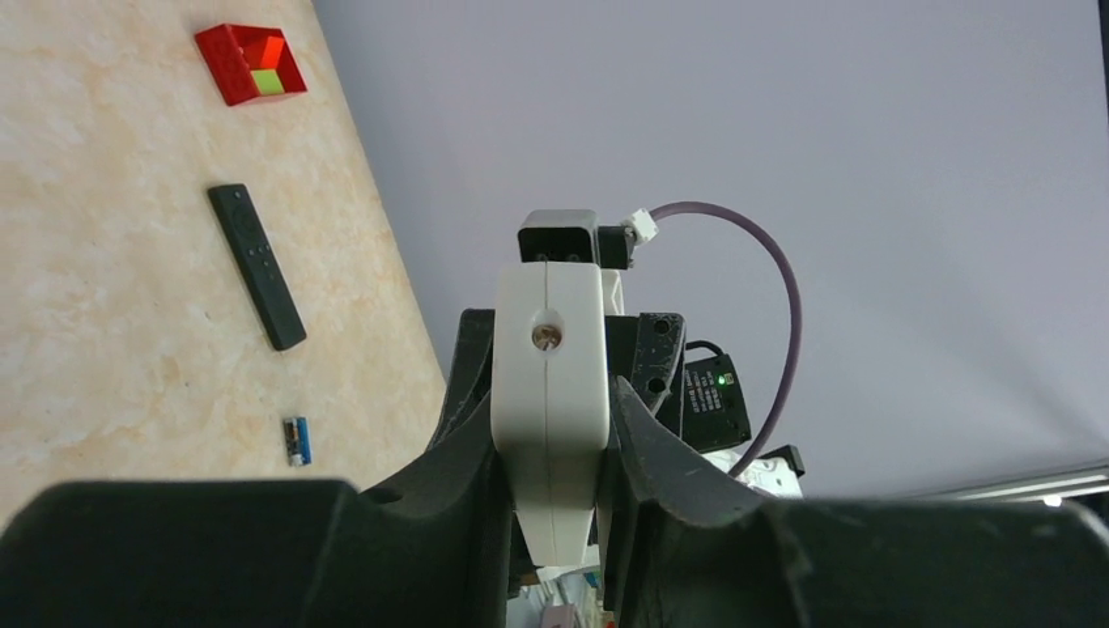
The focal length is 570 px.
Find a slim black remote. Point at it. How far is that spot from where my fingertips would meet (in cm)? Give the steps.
Where the fingertips would meet: at (563, 387), depth ~ 14.9 cm
Slim black remote: at (229, 196), depth ~ 48.1 cm
Forward = object depth - fingertip depth = 48.1 - 14.9 = 33.2 cm
Right of the fingertips ~ -28.7 cm
Down from the fingertips ~ -12.0 cm
Total distance = sqrt(forward**2 + right**2 + down**2) = sqrt(33.2**2 + (-28.7)**2 + (-12.0)**2) = 45.5 cm
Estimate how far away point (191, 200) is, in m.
0.454
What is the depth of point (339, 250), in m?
0.652
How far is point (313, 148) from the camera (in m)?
0.645
